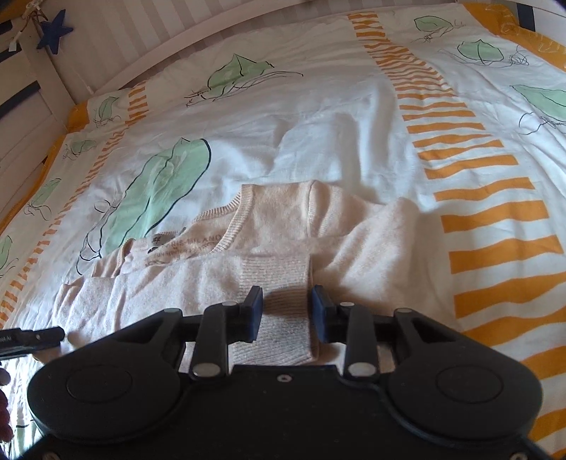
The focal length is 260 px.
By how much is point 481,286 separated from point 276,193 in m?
0.18

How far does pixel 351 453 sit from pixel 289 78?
1.932 ft

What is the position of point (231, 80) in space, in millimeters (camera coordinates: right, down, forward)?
(-157, -441, 669)

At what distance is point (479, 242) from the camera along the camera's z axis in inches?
5.61

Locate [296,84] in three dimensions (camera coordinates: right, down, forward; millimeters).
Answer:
(21, -284, 454)

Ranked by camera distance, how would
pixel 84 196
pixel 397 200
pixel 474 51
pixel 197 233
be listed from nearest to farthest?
1. pixel 397 200
2. pixel 197 233
3. pixel 474 51
4. pixel 84 196

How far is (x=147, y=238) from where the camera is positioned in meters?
0.27

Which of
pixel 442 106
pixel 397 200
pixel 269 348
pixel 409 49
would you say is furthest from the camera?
pixel 409 49

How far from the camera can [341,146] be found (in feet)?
0.86

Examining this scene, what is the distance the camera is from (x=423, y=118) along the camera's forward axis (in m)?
0.27

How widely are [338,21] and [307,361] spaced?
0.88 m

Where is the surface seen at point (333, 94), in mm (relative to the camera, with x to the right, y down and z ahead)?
(75, -216, 371)

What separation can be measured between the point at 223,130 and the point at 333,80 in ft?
0.71

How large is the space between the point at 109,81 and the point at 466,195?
1.31 m

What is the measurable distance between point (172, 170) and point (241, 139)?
0.12 meters

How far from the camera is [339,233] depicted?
18.6 centimetres

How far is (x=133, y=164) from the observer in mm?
513

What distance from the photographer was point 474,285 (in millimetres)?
127

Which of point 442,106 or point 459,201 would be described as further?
point 442,106

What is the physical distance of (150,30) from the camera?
73.4 cm

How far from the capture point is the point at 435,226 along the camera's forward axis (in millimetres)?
164

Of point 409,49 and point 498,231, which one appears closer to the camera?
point 498,231

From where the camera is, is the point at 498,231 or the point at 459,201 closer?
the point at 498,231
